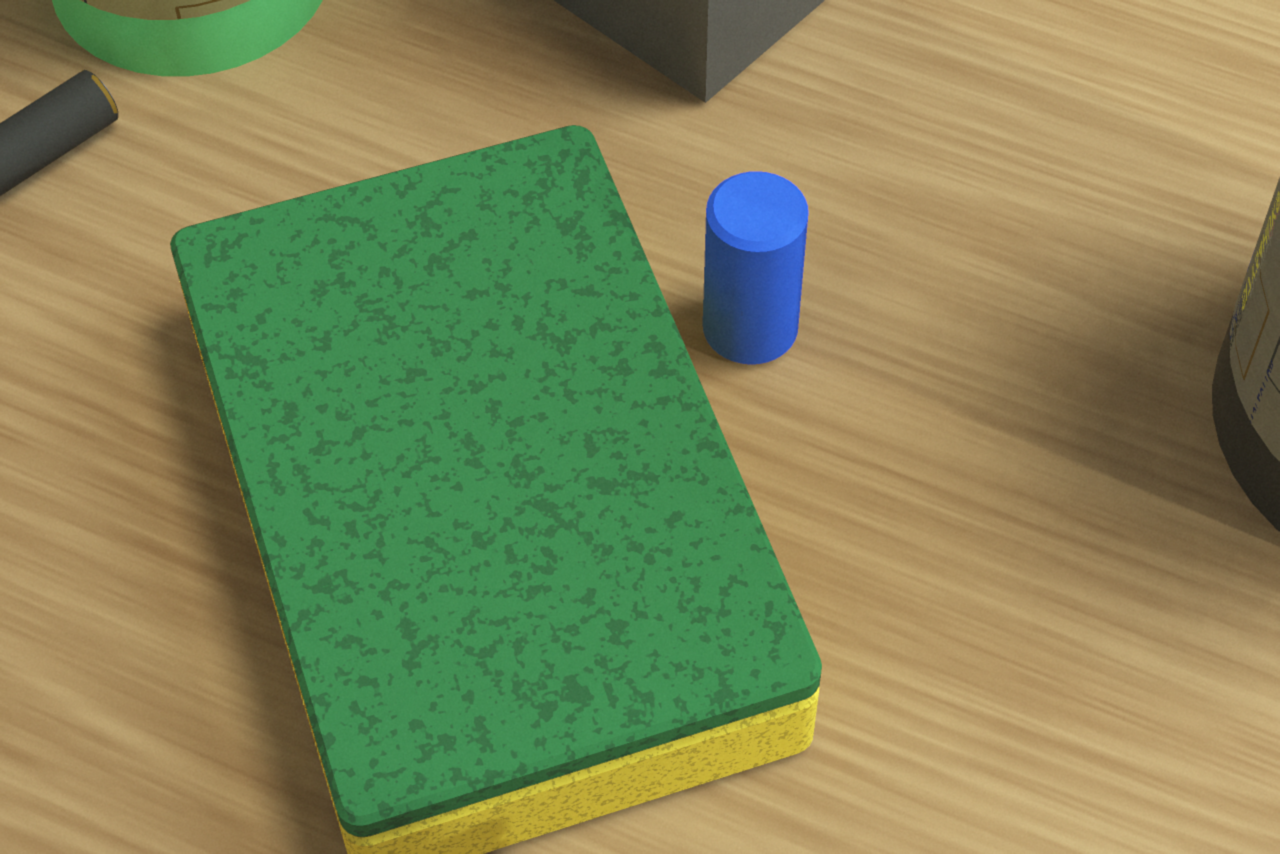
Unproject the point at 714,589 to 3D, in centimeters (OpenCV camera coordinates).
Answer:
(1.1, 2.4, 34.5)

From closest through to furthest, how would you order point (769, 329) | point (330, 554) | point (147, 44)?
point (330, 554) → point (769, 329) → point (147, 44)

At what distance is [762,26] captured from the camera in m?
0.427

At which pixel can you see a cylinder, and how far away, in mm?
(753, 266), 373 mm

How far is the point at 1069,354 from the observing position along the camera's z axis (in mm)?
398

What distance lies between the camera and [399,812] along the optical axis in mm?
327

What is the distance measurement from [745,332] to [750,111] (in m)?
0.057

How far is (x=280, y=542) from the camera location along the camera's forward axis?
35.0cm

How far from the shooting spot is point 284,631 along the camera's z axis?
0.343 metres

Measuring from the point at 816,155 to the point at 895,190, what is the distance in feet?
0.052

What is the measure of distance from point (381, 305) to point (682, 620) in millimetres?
73

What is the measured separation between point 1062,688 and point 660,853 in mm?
67

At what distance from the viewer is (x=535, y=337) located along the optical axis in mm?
370

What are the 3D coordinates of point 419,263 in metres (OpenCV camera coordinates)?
(-0.035, -0.026, 0.378)

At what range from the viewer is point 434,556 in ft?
1.144

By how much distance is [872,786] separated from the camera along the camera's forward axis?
1.165 ft

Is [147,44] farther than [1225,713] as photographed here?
Yes
